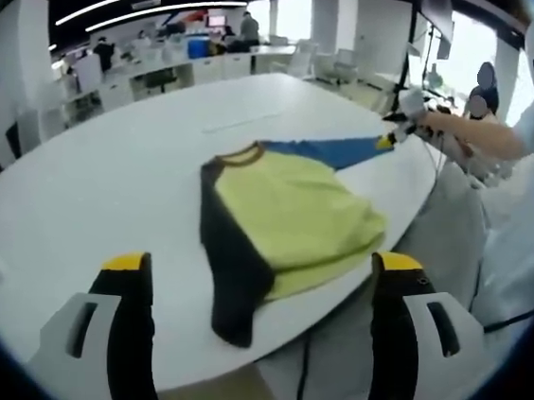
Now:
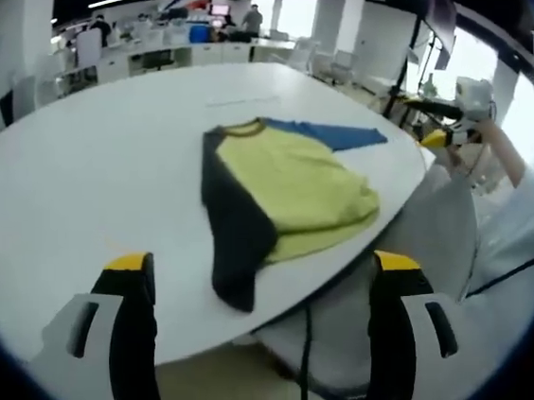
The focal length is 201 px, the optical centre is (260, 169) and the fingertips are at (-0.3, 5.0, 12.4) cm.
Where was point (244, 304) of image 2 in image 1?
[242, 340]
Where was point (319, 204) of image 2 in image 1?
[319, 236]
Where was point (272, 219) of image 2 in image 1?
[269, 259]
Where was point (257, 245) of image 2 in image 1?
[254, 286]
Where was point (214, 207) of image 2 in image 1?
[212, 248]
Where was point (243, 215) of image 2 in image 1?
[240, 256]
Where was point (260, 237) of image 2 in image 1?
[257, 279]
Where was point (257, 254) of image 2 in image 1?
[254, 295]
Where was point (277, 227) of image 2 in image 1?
[275, 266]
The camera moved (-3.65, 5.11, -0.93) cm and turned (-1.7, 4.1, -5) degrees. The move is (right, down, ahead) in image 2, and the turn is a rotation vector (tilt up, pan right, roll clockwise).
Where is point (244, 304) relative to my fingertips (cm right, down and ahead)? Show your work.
Match in image 1: (242, 340)
Lens distortion: too large to triangulate
Estimated depth ≈ 20.6 cm
Right of the camera ≈ -2.0 cm
Down from the camera ≈ 16.5 cm
Offset = (right, down, depth) - fingertips = (-2.0, 16.5, 20.6) - (-0.3, 5.0, 12.4) = (-1.7, 11.5, 8.2) cm
Between the fingers? no
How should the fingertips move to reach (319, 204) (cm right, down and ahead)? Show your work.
Match in image 1: (319, 236)
Lens distortion: too large to triangulate
Estimated depth ≈ 33.8 cm
Right of the camera ≈ 10.4 cm
Down from the camera ≈ 6.2 cm
Offset = (right, down, depth) - fingertips = (10.4, 6.2, 33.8) - (-0.3, 5.0, 12.4) = (10.7, 1.2, 21.4) cm
Between the fingers? no
